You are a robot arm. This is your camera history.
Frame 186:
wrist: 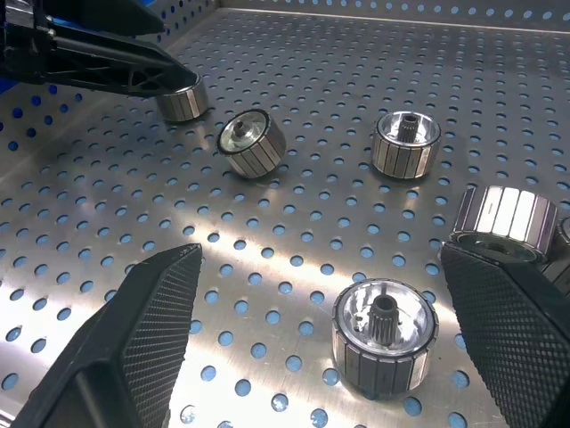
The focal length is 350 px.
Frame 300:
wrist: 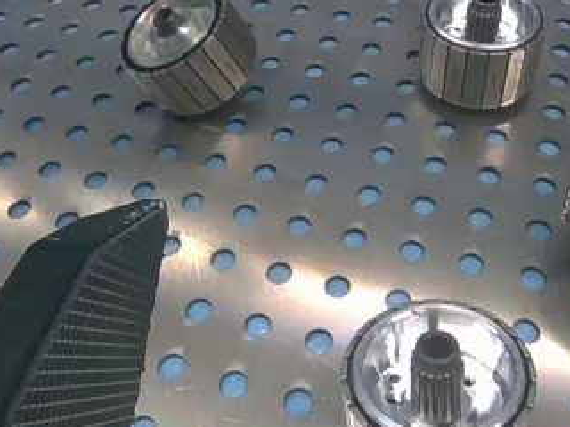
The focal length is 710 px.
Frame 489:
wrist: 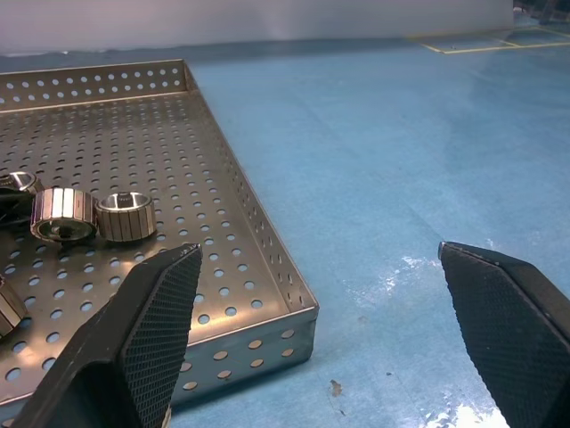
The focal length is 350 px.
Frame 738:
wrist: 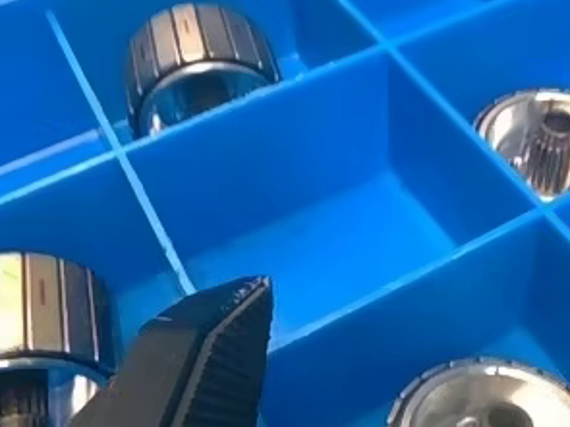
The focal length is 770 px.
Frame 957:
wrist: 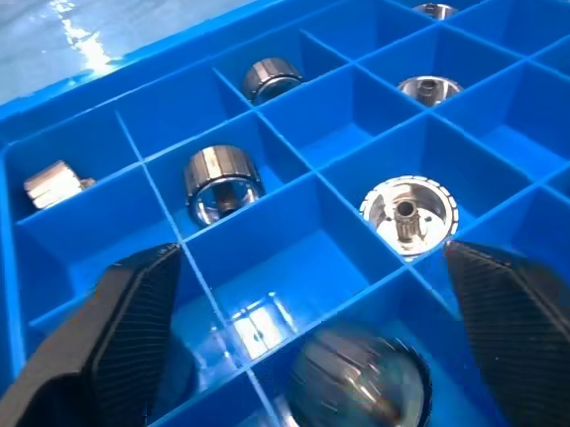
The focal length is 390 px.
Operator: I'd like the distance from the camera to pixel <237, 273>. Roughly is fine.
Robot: Roughly 16 cm.
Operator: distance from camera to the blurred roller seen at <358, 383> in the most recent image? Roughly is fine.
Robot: Roughly 10 cm.
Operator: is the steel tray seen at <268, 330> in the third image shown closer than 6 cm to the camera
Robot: No.
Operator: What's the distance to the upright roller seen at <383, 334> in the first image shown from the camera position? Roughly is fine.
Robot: Roughly 12 cm.
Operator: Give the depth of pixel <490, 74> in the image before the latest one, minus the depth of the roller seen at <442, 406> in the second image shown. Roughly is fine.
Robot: 3 cm.
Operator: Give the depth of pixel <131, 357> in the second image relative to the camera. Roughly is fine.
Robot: Roughly 9 cm.
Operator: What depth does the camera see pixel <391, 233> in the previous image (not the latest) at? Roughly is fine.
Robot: Roughly 17 cm.
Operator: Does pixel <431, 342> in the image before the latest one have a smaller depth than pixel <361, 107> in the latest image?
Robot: Yes.
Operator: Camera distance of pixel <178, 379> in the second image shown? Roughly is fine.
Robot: Roughly 18 cm.
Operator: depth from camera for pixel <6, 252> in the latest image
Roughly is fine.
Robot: Roughly 13 cm.
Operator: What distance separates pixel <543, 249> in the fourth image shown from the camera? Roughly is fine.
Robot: Roughly 13 cm.
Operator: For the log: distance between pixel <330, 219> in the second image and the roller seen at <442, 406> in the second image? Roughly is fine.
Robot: Roughly 8 cm.
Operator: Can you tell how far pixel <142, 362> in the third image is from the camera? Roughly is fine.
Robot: Roughly 7 cm.
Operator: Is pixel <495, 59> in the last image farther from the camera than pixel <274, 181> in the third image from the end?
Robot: No.
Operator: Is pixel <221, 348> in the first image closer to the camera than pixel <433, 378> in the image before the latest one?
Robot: No.
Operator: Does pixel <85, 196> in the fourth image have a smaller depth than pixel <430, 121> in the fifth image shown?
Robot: Yes.
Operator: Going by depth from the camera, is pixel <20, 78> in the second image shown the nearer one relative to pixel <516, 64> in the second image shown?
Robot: No.
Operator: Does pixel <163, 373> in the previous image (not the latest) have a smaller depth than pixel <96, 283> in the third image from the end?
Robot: Yes.
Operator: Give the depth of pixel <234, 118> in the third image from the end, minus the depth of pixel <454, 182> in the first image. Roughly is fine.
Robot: 20 cm.
